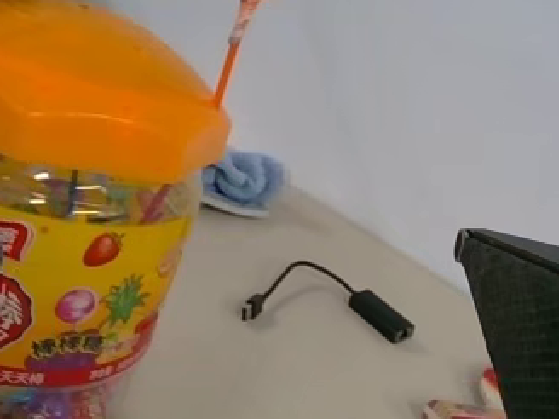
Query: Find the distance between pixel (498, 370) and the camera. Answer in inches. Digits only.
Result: 3.8
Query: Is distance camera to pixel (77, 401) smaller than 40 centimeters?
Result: Yes.
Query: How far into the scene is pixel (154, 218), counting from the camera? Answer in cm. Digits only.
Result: 26.3
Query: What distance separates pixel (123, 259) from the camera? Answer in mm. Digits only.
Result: 260
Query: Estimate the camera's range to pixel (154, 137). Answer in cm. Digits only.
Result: 24.5
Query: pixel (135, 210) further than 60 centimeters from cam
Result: No.
